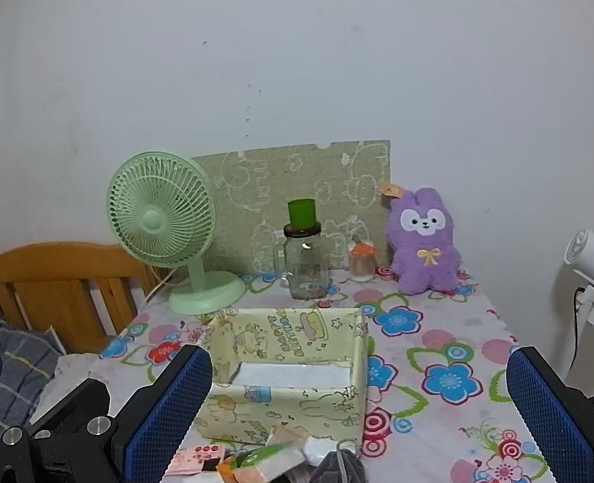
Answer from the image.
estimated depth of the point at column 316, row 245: 0.67m.
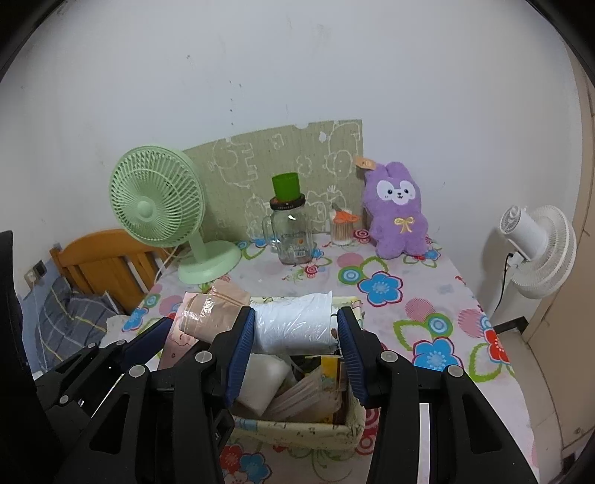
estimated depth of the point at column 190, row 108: 0.44m.
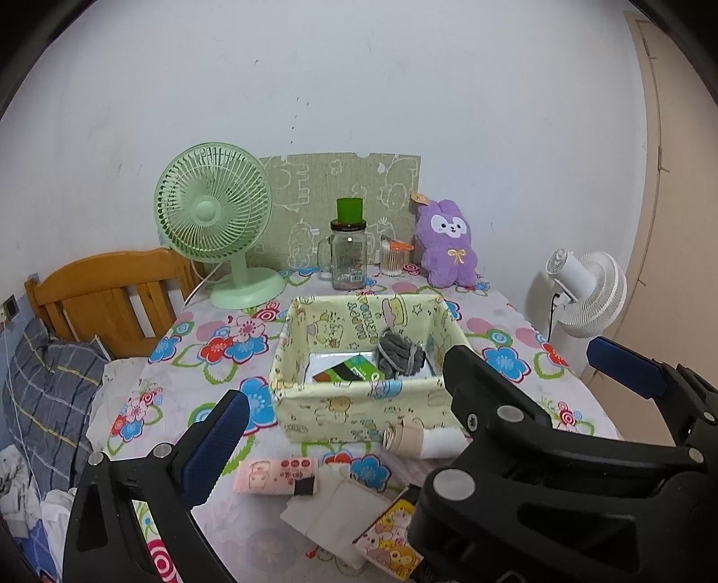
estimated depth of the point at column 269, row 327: 0.46m.
